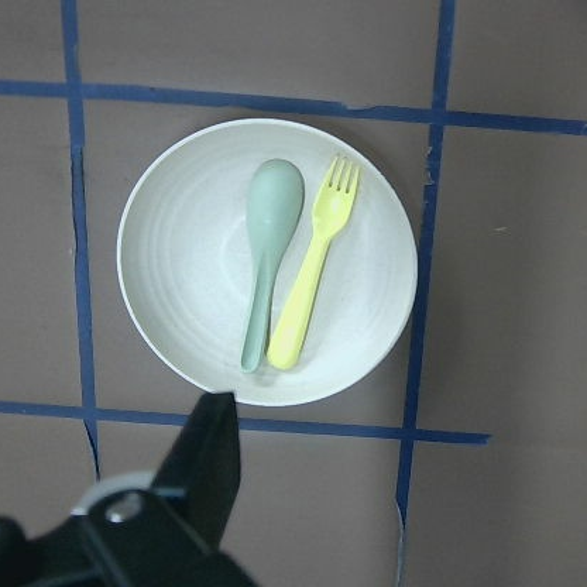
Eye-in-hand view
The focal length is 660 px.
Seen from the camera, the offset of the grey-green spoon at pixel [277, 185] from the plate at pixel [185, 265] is 6.8 centimetres right, 5.4 centimetres up and 2.4 centimetres back.
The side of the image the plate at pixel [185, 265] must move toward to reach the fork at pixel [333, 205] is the right.
